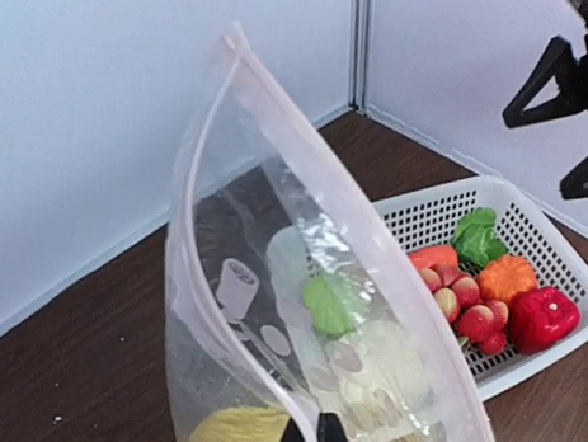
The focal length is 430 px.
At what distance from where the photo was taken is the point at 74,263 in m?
0.600

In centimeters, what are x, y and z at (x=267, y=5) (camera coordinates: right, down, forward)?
(-4.4, -34.0, 61.8)

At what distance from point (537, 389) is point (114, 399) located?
1.680 feet

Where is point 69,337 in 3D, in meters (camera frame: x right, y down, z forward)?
(-0.310, 0.161, 0.520)

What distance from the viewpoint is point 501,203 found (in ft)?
1.765

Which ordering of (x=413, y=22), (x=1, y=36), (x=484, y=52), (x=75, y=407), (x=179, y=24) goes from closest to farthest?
(x=1, y=36) < (x=75, y=407) < (x=179, y=24) < (x=484, y=52) < (x=413, y=22)

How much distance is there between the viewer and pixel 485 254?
56.2 centimetres

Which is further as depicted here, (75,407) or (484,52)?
(484,52)

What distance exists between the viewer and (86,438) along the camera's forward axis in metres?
0.424

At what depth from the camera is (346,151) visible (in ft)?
2.497

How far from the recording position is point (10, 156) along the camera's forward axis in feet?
1.497

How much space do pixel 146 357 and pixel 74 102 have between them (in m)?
0.337

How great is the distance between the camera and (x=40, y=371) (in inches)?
18.99

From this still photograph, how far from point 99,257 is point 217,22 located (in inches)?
15.66

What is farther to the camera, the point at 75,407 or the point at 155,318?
the point at 155,318

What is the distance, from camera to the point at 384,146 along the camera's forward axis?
0.771 meters

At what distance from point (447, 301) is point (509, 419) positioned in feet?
0.548

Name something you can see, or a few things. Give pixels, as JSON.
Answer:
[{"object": "zipper", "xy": [324, 178]}]
